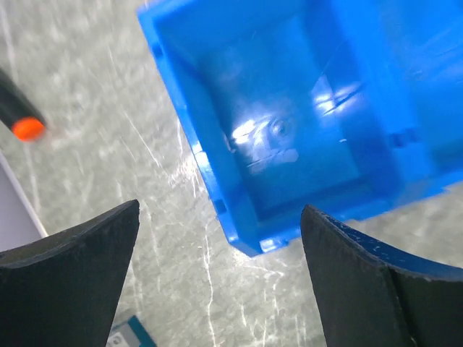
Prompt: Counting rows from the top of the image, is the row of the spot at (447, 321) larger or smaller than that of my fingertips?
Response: Larger

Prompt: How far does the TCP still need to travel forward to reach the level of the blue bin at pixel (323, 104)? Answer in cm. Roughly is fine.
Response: Approx. 18 centimeters

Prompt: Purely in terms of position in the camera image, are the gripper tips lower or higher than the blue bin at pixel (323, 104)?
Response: Lower

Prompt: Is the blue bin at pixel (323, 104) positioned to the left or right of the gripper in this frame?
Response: Right

